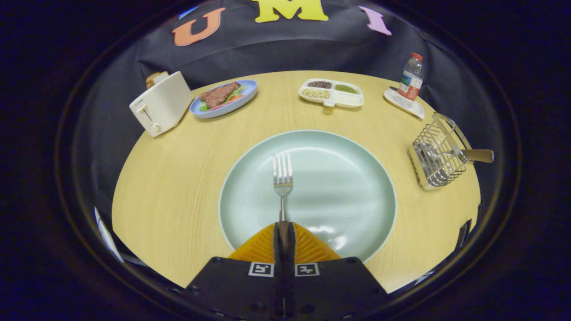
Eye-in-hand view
distance from camera to the fork seen at (x=283, y=179)? No need to be exact. 17 centimetres.
Which is closer to where the photo was taken from, point (x=198, y=170) or the sectioned tray seen at (x=331, y=92)? Point (x=198, y=170).
What's the camera's distance to the food plate seen at (x=229, y=108)? No need to be exact. 28 centimetres.
Tell me the distance from the camera to point (x=404, y=117). No need to be exact. 27 centimetres.
Which one is more distant from the lens: point (x=201, y=145) or point (x=279, y=206)? Point (x=201, y=145).
Does the camera see point (x=277, y=93) at a greater distance than point (x=262, y=214)? Yes.
What's the depth of point (x=356, y=243) in this frame? No need to be exact. 12 centimetres.
